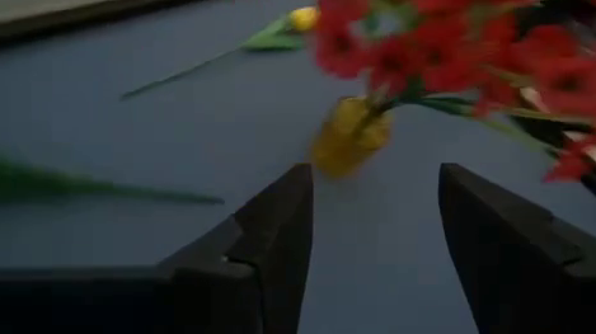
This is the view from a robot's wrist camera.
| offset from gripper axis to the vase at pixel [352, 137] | right 0.1 inches / down 4.8 inches |
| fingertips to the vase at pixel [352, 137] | 13.2 inches |
